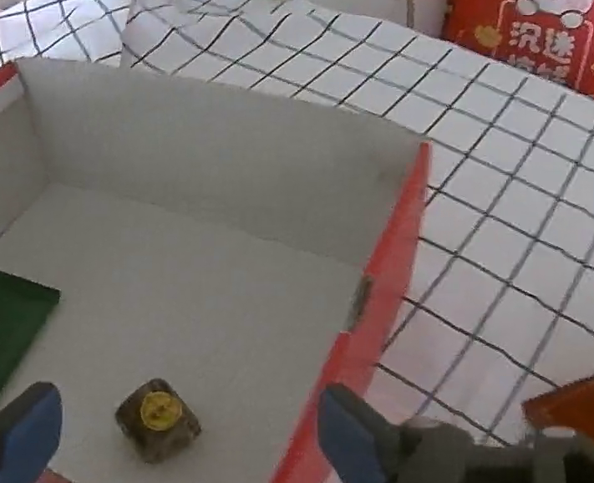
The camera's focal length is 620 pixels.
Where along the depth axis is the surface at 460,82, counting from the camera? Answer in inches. 20.3
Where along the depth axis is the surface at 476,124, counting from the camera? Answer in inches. 18.7
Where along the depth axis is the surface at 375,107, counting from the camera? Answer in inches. 19.4
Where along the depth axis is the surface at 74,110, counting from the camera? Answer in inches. 15.2
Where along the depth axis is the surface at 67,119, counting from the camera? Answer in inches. 15.4
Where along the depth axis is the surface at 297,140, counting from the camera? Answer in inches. 13.1
